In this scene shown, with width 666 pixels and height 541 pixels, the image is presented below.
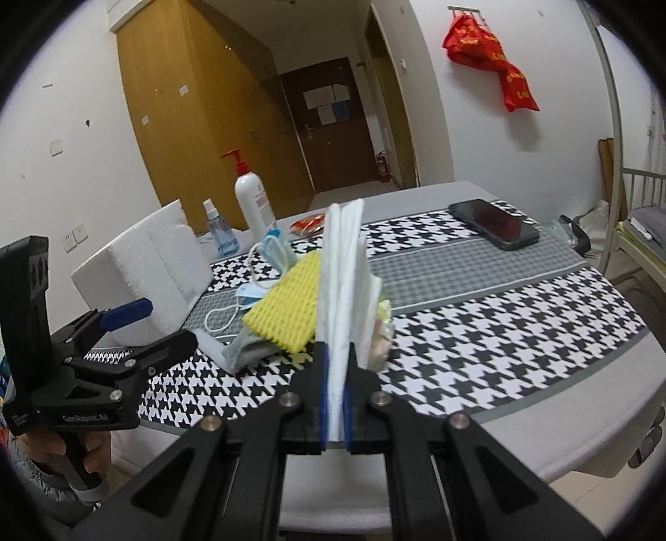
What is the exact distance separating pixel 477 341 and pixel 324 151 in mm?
3923

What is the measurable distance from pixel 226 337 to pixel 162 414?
0.125 meters

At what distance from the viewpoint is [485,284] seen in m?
0.240

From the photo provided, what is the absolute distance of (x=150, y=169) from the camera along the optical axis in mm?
1291

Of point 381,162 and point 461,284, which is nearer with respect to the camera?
point 461,284

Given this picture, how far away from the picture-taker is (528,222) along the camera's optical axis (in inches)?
12.19

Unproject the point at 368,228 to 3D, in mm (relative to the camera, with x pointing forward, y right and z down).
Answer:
(429, 59, -94)

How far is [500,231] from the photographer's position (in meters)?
0.292

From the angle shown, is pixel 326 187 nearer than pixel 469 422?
No

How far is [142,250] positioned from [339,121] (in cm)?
379.4

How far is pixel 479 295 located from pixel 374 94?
3502 millimetres

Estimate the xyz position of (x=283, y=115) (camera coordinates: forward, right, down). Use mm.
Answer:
(2808, -666, -2221)

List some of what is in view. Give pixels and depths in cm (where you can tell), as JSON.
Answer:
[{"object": "grey cloth", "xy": [245, 349], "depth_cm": 22.1}, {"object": "yellow mesh sponge", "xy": [287, 303]}, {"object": "white paper towel pack", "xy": [145, 271], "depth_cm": 27.4}, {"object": "black phone", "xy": [495, 225], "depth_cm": 30.8}, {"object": "folded white paper towel", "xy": [343, 282]}]

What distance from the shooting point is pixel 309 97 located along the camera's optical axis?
3.024 m

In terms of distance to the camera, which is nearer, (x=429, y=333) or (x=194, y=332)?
(x=429, y=333)

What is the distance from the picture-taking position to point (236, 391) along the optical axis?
21.2 cm

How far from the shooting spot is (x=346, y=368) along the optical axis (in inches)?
3.70

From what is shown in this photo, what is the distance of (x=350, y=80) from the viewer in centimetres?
284.1
